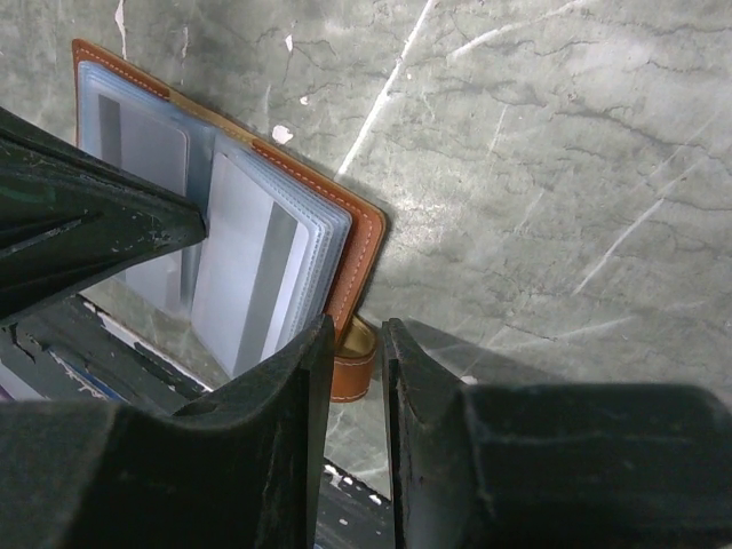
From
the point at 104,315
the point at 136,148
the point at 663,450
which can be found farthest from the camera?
the point at 104,315

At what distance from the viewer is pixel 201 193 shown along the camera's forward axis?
170mm

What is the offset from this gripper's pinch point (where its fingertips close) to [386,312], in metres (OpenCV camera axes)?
(0.007, -0.002, 0.008)

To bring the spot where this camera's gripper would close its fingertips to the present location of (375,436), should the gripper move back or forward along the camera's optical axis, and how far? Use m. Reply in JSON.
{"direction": "forward", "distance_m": 0.031}

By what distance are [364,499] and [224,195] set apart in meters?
0.142

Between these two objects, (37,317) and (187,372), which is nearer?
(187,372)

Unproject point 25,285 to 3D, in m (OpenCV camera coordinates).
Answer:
(-0.112, 0.005, 0.143)

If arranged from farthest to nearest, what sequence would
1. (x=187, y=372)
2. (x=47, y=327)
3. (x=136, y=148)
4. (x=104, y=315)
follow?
(x=47, y=327), (x=104, y=315), (x=187, y=372), (x=136, y=148)

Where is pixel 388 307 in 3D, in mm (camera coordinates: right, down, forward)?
(5, 12, 156)

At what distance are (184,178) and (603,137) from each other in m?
0.142

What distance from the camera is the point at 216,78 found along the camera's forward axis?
16.0 centimetres

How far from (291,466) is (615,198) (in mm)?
95

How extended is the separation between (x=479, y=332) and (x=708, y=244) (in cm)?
6.4

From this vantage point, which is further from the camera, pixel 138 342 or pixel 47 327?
pixel 47 327

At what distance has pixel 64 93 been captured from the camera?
0.688 ft

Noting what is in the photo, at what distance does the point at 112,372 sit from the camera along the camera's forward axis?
28.1 centimetres

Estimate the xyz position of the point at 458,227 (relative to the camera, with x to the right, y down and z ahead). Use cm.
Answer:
(2.5, -1.3, 13.3)

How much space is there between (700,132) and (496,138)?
45 millimetres

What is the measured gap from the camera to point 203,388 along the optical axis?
23.3 centimetres

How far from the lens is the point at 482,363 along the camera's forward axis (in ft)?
0.473

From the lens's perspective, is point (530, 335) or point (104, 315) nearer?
point (530, 335)

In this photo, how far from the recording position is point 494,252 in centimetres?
13.0

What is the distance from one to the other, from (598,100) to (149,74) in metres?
0.162

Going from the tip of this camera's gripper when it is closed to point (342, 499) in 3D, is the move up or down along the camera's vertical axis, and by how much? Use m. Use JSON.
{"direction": "down", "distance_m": 0.087}

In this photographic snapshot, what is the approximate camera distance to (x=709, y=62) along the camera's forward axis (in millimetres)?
93

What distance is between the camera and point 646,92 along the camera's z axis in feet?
0.326

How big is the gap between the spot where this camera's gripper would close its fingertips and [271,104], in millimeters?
80
